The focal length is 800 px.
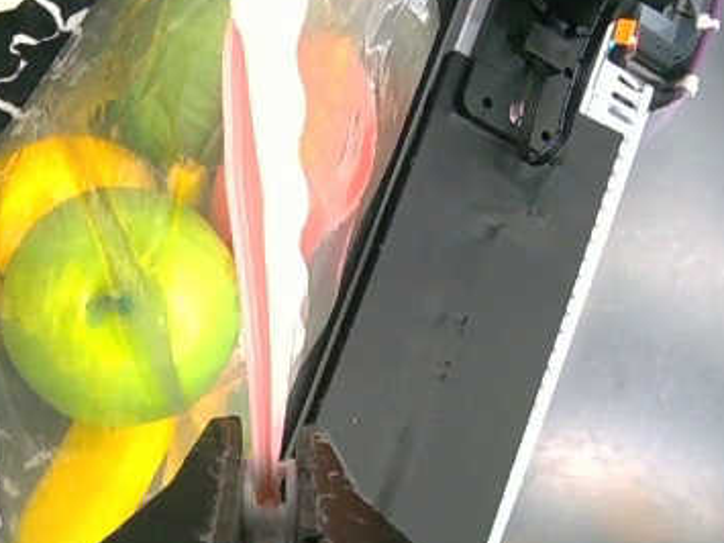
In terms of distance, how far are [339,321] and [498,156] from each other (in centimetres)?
13.1

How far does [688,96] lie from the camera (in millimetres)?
514

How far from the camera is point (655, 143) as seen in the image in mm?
501

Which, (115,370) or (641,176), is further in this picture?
(641,176)

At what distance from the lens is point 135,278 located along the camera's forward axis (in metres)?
0.234

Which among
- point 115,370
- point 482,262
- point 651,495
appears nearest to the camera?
point 115,370

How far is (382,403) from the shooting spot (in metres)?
0.420

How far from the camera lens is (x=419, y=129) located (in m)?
0.446

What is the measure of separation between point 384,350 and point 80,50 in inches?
8.27

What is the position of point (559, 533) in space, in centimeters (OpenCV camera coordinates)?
(11.3, 15.1, 45.7)

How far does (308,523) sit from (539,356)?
37.4 centimetres

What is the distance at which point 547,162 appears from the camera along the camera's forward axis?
1.515 ft

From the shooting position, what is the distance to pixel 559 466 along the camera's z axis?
460 mm

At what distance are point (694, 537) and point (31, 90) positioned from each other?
0.454 metres

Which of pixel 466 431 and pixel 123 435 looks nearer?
pixel 123 435

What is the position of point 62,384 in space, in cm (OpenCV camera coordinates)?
(-9.5, 3.6, 24.1)

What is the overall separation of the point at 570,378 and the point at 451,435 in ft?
0.269

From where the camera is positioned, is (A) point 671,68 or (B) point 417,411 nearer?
(B) point 417,411

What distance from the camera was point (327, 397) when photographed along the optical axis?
1.340ft

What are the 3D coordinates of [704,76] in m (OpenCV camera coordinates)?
(0.209, -0.118, 0.519)

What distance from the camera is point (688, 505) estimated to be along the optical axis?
0.494m

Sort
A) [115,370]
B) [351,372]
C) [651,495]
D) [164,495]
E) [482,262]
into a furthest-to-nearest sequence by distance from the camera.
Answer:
[651,495]
[482,262]
[351,372]
[115,370]
[164,495]

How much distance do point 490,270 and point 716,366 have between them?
171 millimetres
